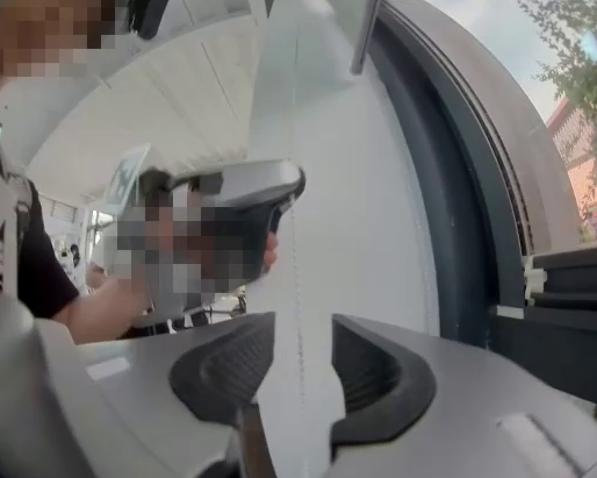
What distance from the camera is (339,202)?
0.651 ft

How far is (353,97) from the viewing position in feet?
0.726

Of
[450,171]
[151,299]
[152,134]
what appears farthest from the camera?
[152,134]

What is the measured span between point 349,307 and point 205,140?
8.963 feet

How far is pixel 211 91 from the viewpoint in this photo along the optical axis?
54.03 inches

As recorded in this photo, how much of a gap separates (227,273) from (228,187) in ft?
0.239

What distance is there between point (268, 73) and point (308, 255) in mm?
324

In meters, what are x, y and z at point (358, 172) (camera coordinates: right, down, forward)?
(0.075, -0.082, 0.203)

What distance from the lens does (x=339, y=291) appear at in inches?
7.26

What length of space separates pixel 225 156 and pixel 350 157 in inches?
111.67

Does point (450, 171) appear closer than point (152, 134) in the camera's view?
Yes

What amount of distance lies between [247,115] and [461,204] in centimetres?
228.2

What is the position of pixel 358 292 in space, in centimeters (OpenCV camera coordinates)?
(6.5, 5.9, 18.2)

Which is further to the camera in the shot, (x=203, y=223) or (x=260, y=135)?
(x=260, y=135)

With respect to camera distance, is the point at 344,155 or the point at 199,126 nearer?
the point at 344,155

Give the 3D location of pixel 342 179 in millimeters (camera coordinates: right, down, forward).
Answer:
(53, -72, 202)

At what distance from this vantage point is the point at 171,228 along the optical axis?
0.374 feet

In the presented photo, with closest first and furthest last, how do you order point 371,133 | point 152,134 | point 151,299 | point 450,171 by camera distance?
point 151,299
point 450,171
point 371,133
point 152,134

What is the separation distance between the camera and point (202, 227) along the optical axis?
0.418 feet

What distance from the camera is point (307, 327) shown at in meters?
0.181

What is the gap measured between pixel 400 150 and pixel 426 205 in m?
0.084

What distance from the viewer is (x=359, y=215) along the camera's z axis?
7.66 inches

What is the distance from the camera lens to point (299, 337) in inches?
7.07
